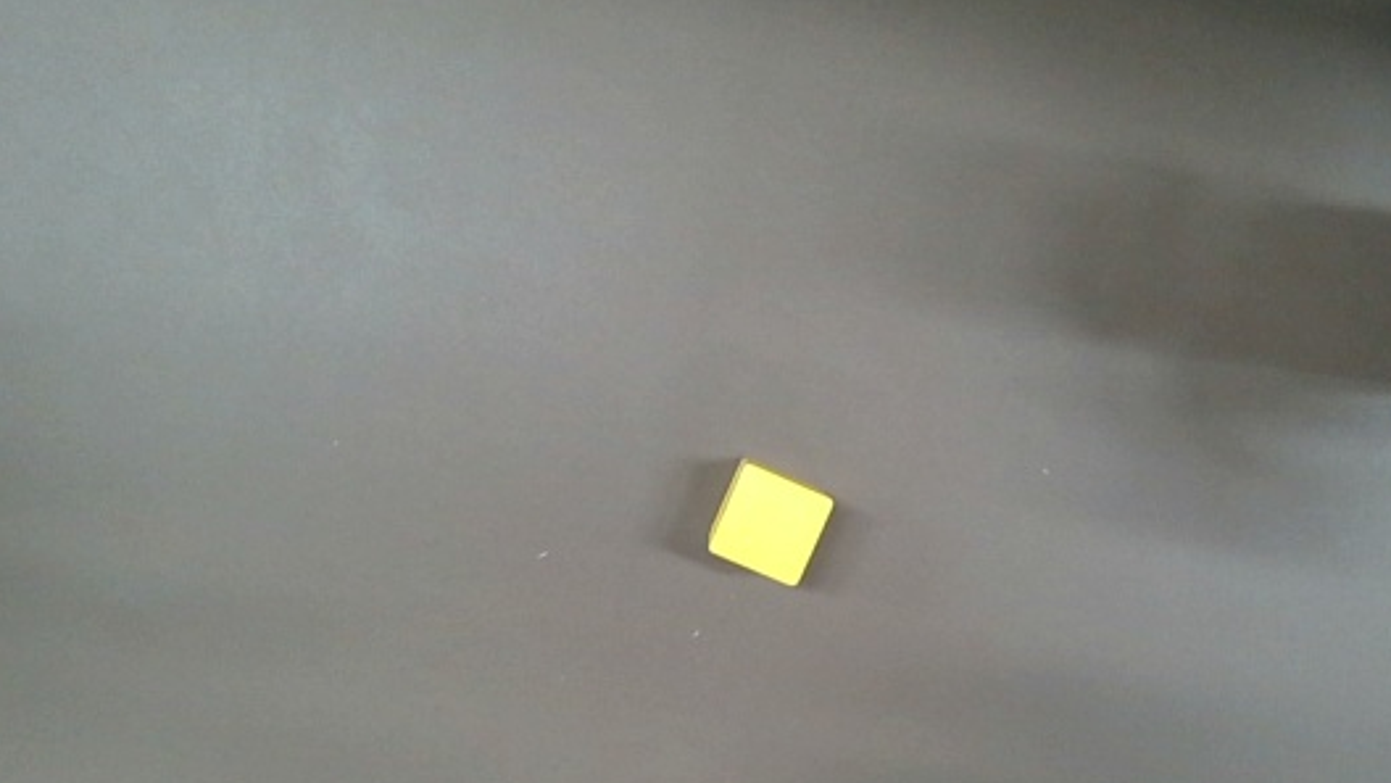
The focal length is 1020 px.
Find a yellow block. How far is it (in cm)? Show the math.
Pixel: (770, 520)
Endpoints: (722, 503), (814, 542)
Apparent size = sqrt((814 - 722)**2 + (542 - 503)**2) = 100 px
Real size ~ 5.2 cm
Distance = focal length * real size / apparent size = 1020 * 5.2 / 100 = 53.0 cm
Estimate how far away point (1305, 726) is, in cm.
58.5
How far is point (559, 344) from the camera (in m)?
0.56
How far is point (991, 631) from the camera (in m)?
0.58
